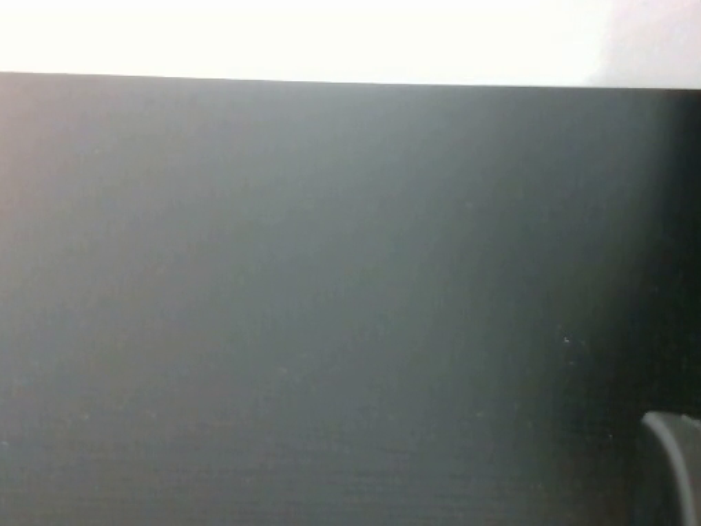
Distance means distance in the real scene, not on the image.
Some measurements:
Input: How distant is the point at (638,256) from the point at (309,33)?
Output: 35.1 centimetres.
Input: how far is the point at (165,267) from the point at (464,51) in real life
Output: 30.4 centimetres.
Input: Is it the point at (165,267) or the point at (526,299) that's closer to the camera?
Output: The point at (526,299).
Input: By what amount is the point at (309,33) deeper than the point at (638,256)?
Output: 26.5 centimetres.
